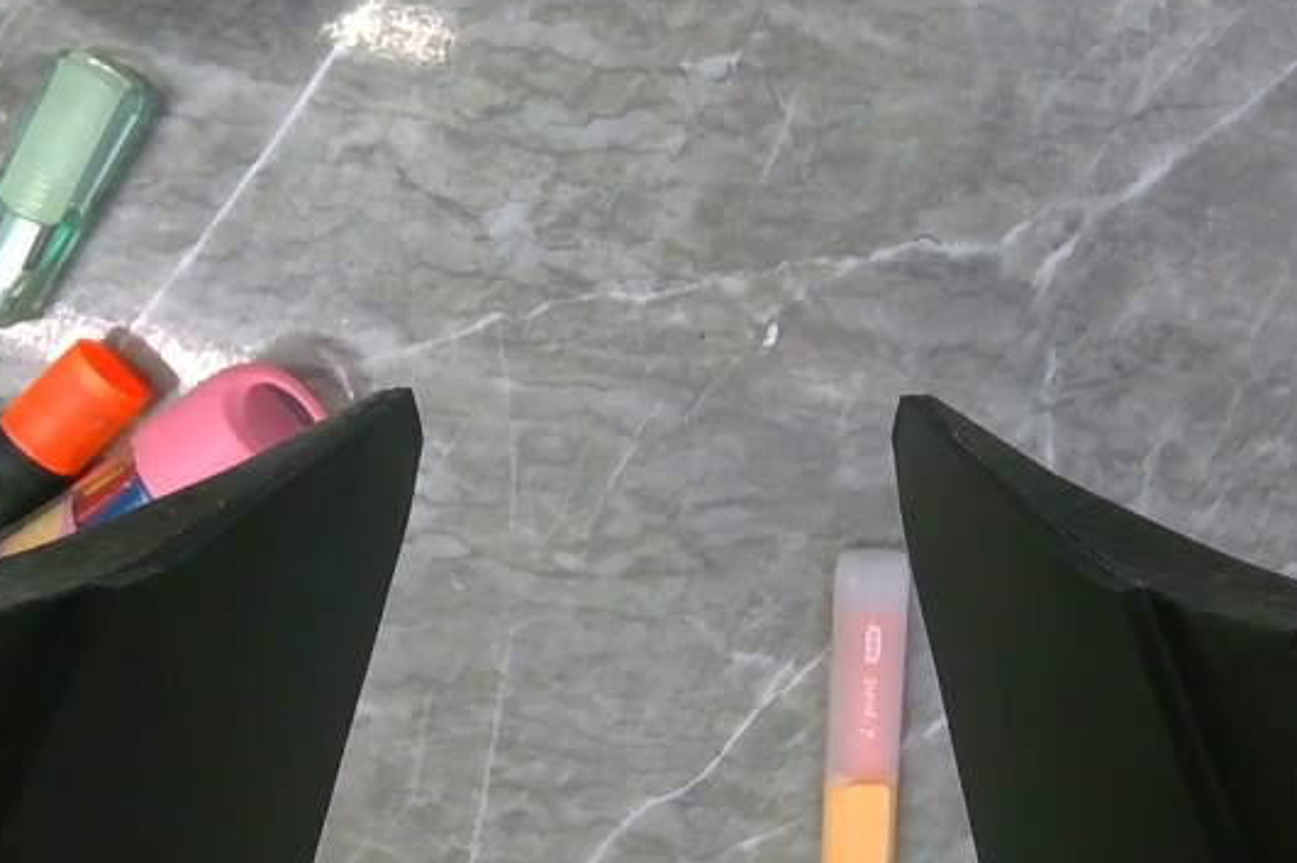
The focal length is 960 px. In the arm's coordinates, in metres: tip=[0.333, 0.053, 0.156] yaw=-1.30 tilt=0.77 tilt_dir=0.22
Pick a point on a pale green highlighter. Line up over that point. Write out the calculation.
Pale green highlighter: pixel (52, 179)
Going straight down, the gripper lands at: (650, 301)
Gap right in the image ≈ -0.168 m
Gap up in the image ≈ 0.038 m
Image right, in the arm's axes = (cos(yaw), sin(yaw)) = (cos(-1.30), sin(-1.30)) = (0.267, -0.964)
Image up, in the arm's axes = (-sin(yaw), cos(yaw)) = (0.964, 0.267)
Move = gap right × image right + gap up × image up = -0.168 × (0.267, -0.964) + 0.038 × (0.964, 0.267) = (-0.008, 0.172) m
New position = tip + move = (0.333, 0.053) + (-0.008, 0.172) = (0.325, 0.225) m
Length of the move = √((-0.008)² + 0.172²) = 0.172 m
Lined up before moving (within 0.02 m)? 0.172 ≥ 0.02, so no
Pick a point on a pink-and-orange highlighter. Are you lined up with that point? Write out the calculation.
Pink-and-orange highlighter: pixel (859, 737)
Going straight down, the gripper lands at: (650, 301)
Gap right in the image ≈ 0.065 m
Gap up in the image ≈ -0.139 m
Image right, in the arm's axes = (cos(yaw), sin(yaw)) = (cos(-1.30), sin(-1.30)) = (0.267, -0.964)
Image up, in the arm's axes = (-sin(yaw), cos(yaw)) = (0.964, 0.267)
Move = gap right × image right + gap up × image up = 0.065 × (0.267, -0.964) + (-0.139) × (0.964, 0.267) = (-0.117, -0.100) m
New position = tip + move = (0.333, 0.053) + (-0.117, -0.100) = (0.216, -0.047) m
Length of the move = √((-0.117)² + (-0.100)²) = 0.154 m
Lined up (within 0.02 m)? 0.154 ≥ 0.02, so no
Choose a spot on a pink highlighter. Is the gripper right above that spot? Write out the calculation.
Pink highlighter: pixel (227, 430)
Going straight down, the gripper lands at: (650, 301)
Gap right in the image ≈ -0.112 m
Gap up in the image ≈ -0.028 m
Image right, in the arm's axes = (cos(yaw), sin(yaw)) = (cos(-1.30), sin(-1.30)) = (0.267, -0.964)
Image up, in the arm's axes = (-sin(yaw), cos(yaw)) = (0.964, 0.267)
Move = gap right × image right + gap up × image up = -0.112 × (0.267, -0.964) + (-0.028) × (0.964, 0.267) = (-0.057, 0.100) m
New position = tip + move = (0.333, 0.053) + (-0.057, 0.100) = (0.276, 0.153) m
Length of the move = √((-0.057)² + 0.100²) = 0.115 m
Lined up (within 0.02 m)? 0.115 ≥ 0.02, so no
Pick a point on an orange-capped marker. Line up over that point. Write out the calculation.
Orange-capped marker: pixel (23, 449)
Going straight down, the gripper lands at: (650, 301)
Gap right in the image ≈ -0.181 m
Gap up in the image ≈ -0.039 m
Image right, in the arm's axes = (cos(yaw), sin(yaw)) = (cos(-1.30), sin(-1.30)) = (0.267, -0.964)
Image up, in the arm's axes = (-sin(yaw), cos(yaw)) = (0.964, 0.267)
Move = gap right × image right + gap up × image up = -0.181 × (0.267, -0.964) + (-0.039) × (0.964, 0.267) = (-0.086, 0.164) m
New position = tip + move = (0.333, 0.053) + (-0.086, 0.164) = (0.247, 0.217) m
Length of the move = √((-0.086)² + 0.164²) = 0.185 m
Lined up before moving (within 0.02 m)? 0.185 ≥ 0.02, so no
